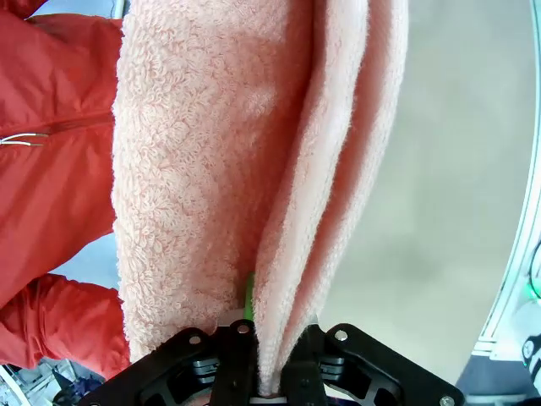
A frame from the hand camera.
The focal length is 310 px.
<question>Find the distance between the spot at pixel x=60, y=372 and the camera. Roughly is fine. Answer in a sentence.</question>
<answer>The distance between the lens and the spot at pixel x=60, y=372 is 2611mm.</answer>
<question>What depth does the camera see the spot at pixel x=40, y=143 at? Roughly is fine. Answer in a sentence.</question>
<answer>Along the camera's viewing axis, the spot at pixel x=40, y=143 is 296mm out.</answer>
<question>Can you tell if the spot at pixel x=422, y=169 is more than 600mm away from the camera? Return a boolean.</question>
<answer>false</answer>
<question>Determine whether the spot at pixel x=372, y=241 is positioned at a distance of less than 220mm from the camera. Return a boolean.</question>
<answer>false</answer>
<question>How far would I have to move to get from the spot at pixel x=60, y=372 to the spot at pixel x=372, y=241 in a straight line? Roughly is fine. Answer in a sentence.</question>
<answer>Measured point to point, the spot at pixel x=60, y=372 and the spot at pixel x=372, y=241 are 3855mm apart.</answer>
